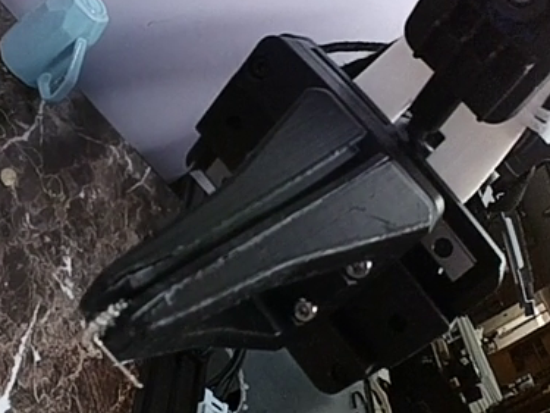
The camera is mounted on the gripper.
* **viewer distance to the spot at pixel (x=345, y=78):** 15 centimetres
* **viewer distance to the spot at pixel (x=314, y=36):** 64 centimetres
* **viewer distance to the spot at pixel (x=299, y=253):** 10 centimetres
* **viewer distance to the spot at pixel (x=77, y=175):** 50 centimetres
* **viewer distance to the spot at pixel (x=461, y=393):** 354 centimetres
